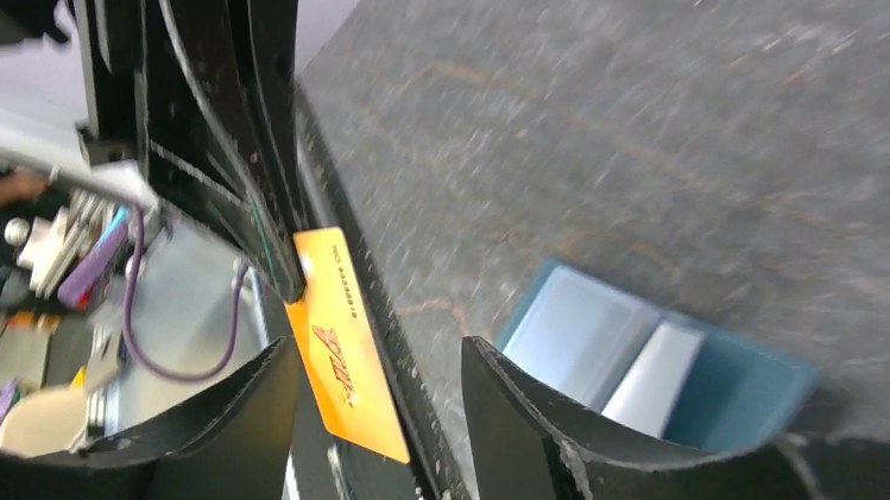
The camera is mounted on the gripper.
Q: Which sideways move, left or right, gets the gripper away from the card?
A: right
Q: The camera is staying still. Which way should the holder at column 643, row 368 move so it's centred from side to side in the photo?
A: left
Q: Will moving the gripper forward by 90 millimetres undershoot the holder at column 643, row 368 at the fingertips? True or false?
A: false
